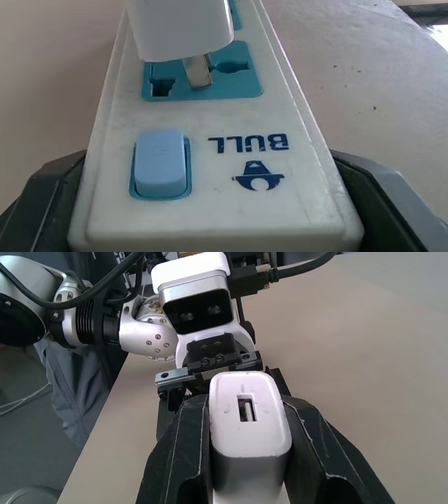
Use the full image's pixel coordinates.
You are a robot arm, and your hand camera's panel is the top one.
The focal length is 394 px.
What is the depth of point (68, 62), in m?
0.190
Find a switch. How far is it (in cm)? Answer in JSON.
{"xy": [161, 163], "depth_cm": 8.4}
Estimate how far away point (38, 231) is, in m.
0.066
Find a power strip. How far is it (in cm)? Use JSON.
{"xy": [211, 182], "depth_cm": 8.3}
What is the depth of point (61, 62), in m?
0.190
